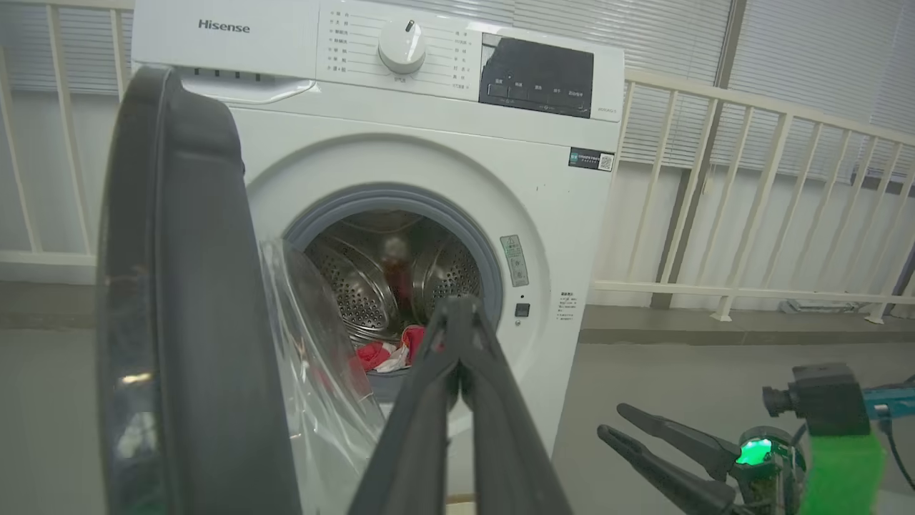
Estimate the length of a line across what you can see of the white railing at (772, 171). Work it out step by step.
Physical size ≈ 89.9 cm
Edge pixels: (747, 297), (787, 103)
Apparent size = √((787 - 747)² + (297 - 103)²) = 198 px
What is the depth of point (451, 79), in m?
0.41
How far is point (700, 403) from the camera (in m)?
1.17
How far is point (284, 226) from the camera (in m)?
0.45
